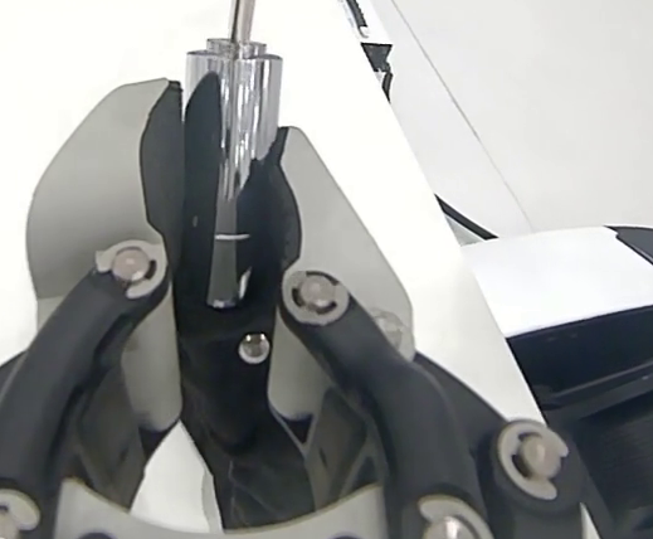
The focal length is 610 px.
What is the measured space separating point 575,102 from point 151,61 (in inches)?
63.46

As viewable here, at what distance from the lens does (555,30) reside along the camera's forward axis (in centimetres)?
198.4

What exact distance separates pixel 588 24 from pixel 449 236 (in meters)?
1.963

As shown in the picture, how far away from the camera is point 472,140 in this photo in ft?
5.194

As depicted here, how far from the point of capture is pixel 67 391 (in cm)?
7.5

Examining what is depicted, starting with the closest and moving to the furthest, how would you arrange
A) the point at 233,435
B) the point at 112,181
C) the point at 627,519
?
the point at 112,181 → the point at 233,435 → the point at 627,519

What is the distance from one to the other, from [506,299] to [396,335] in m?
0.714

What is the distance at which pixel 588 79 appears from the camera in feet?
6.176

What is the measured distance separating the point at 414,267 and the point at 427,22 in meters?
1.590

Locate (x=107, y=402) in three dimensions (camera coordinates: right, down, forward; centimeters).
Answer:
(-3.0, 1.8, 8.4)

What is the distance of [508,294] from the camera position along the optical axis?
782 mm

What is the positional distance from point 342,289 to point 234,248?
0.028m

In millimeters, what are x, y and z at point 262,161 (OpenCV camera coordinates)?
(-12, -20, 110)

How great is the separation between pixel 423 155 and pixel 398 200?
3.510 ft

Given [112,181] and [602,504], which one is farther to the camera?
[602,504]

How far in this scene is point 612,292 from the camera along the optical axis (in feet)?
2.717

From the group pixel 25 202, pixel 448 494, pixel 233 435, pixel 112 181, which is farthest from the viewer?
pixel 25 202

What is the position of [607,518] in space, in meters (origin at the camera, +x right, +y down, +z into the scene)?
(0.296, 0.260, 0.748)

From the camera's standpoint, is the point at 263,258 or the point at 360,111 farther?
the point at 360,111

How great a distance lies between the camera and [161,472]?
323mm

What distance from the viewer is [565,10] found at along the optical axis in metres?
2.077

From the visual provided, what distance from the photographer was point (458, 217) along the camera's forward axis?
131.0 cm

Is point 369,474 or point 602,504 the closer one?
point 369,474
